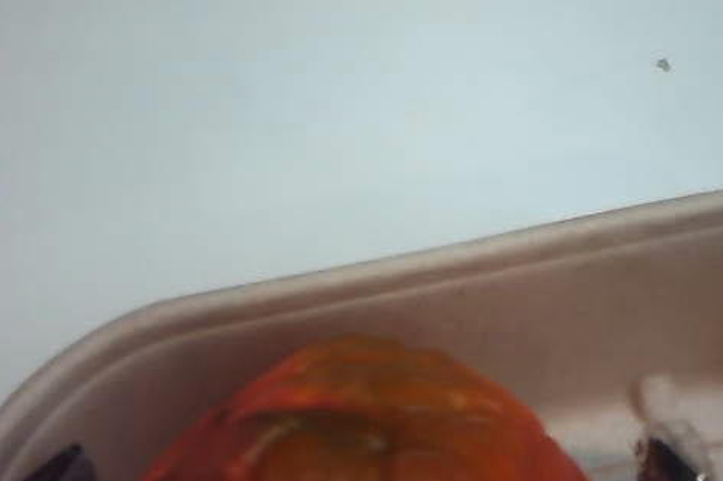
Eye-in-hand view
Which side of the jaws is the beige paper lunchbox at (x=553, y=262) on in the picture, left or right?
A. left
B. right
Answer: B.
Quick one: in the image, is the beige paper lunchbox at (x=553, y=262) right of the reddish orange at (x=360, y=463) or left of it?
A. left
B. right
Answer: B.
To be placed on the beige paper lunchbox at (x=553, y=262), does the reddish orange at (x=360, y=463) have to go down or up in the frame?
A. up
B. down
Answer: A.
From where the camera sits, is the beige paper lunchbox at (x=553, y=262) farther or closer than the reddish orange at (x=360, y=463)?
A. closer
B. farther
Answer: B.
